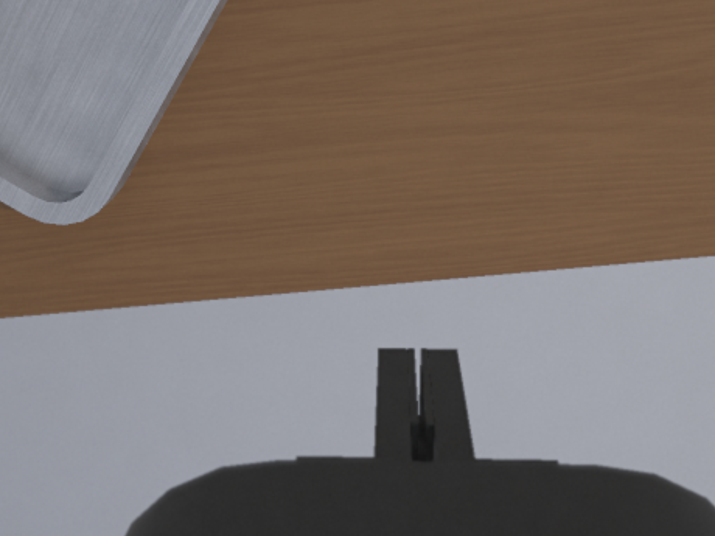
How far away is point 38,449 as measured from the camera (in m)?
1.247

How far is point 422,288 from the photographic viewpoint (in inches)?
43.33

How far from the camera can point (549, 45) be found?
0.253 m

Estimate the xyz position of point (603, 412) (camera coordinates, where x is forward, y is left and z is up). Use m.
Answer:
(1.166, -0.369, -0.216)

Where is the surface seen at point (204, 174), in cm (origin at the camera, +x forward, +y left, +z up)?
(27.8, 5.5, 3.3)

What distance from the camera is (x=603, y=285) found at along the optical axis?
3.556 feet

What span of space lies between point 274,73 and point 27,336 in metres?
1.027

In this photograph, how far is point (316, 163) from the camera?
274 mm

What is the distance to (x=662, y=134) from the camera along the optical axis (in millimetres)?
263

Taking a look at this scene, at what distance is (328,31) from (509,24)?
6.0cm

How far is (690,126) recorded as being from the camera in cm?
26.1

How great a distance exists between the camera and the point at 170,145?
0.899ft

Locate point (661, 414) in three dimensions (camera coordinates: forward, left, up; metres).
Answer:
(1.162, -0.454, -0.218)

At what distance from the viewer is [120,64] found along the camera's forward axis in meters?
0.260
